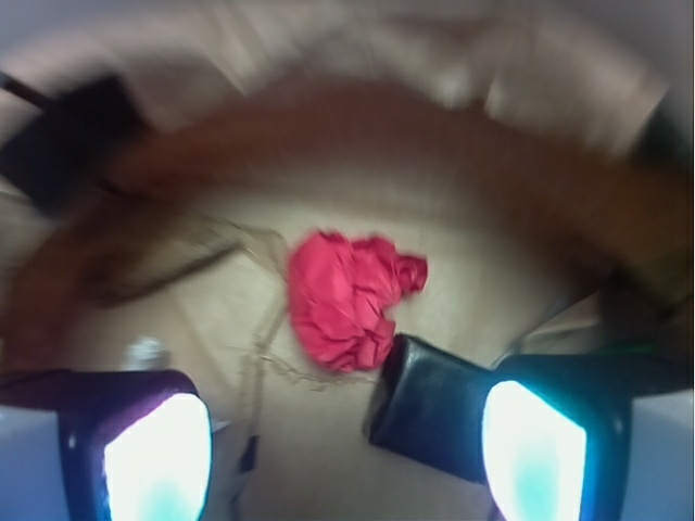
Estimate the distance between the camera and point <592, 333>. Reply in plain English. Around 148 mm.
Which of point <212, 253> or point <87, 139> is the shorter distance from the camera? Reply in plain English. Point <87, 139>, by the look of it.
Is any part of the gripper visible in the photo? Yes, the gripper's two fingers can be seen at the bottom of the photo.
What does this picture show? It shows a gripper's view of a crumpled red object and a black, box-like object on a tan surface, with blurry shapes around them.
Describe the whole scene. A crumpled red object lies on a tan surface beside a black, box-like object, with some thin string or cord nearby. Two gripper fingers with bright, glowing patches reach in from the bottom corners. The surroundings are blurred, with brown and dark shapes around the edges.
For my depth test, please say which of point <566, 334> and the bright red crumpled paper wad at <349, 294> is the farther object. Reply in plain English. Point <566, 334>, I'd say.
